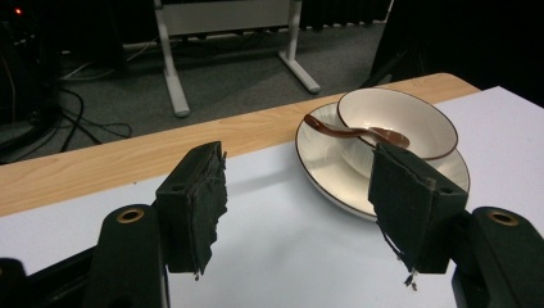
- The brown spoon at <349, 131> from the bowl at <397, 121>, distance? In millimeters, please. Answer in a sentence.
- A straight line from the brown spoon at <349, 131> to the bowl at <397, 121> would be 95 mm long.
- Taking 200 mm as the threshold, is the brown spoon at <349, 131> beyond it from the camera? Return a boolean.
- true
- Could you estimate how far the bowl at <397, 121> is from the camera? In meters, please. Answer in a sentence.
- The bowl at <397, 121> lies at roughly 0.311 m from the camera.
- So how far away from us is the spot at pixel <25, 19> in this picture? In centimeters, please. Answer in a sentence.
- The spot at pixel <25, 19> is at a depth of 125.0 cm.
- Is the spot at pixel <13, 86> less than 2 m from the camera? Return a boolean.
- true
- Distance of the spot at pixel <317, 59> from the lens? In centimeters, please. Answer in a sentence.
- From where the picture was taken, the spot at pixel <317, 59> is about 186.7 cm away.
